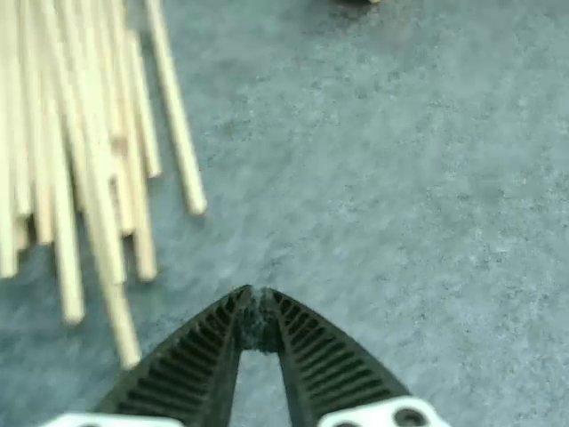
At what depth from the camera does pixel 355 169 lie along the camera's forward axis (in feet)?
0.647

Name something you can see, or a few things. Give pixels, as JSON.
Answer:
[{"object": "chopsticks", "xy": [80, 160]}]

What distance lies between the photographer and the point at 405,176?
0.670ft

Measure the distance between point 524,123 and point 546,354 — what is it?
127mm

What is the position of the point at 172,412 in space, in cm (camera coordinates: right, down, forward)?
(-2.4, 4.0, 8.0)

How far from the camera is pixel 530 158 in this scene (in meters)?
0.227

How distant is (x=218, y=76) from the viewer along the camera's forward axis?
18.6 cm

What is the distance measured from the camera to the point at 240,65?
19.0 cm

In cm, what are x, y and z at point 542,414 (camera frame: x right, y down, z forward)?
(12.2, 9.7, 19.4)

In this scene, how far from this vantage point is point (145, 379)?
87 millimetres

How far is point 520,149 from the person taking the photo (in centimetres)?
22.7

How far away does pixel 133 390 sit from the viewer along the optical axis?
0.277ft
